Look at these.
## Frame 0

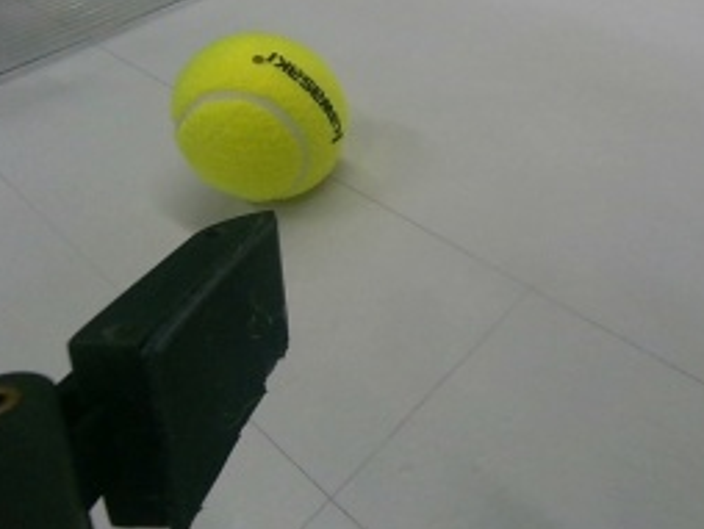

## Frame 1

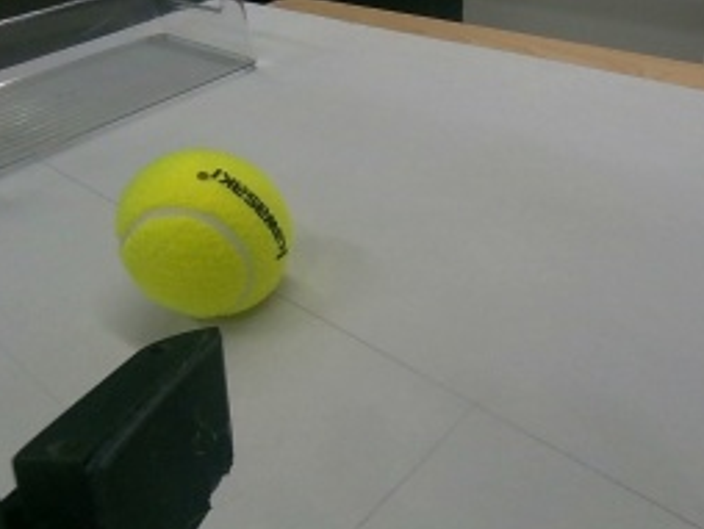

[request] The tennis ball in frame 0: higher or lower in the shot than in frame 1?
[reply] higher
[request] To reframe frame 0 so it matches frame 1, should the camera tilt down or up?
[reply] up
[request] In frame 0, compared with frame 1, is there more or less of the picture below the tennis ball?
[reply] more
